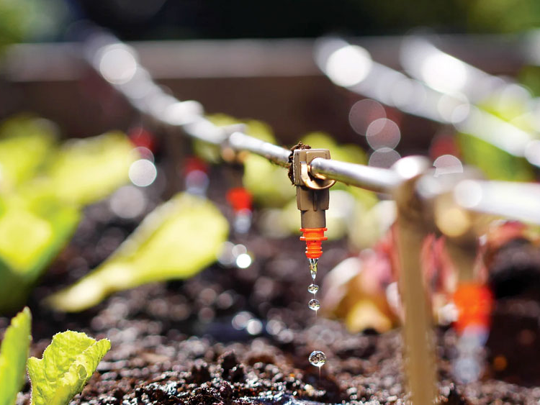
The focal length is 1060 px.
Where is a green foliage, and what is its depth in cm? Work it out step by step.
Location: (155, 251)
Edge pixels: (55, 307), (222, 214)
Apparent size = √((222 - 55)² + (307 - 214)²) = 191 px
Real size ≈ 7.9 cm
Distance = focal length × real size / apparent size = 1060 × 7.9 / 191 = 43.8 cm
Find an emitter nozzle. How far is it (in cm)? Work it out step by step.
Location: (311, 199)
Edge pixels: (308, 149), (315, 258)
Apparent size = √((315 - 308)² + (258 - 149)²) = 109 px
Real size ≈ 3.1 cm
Distance = focal length × real size / apparent size = 1060 × 3.1 / 109 = 30.1 cm
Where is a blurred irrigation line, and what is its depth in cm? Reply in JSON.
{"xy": [449, 111], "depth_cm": 62.3}
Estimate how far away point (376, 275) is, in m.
0.46
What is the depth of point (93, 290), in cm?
44.1
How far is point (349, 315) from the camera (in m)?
0.46
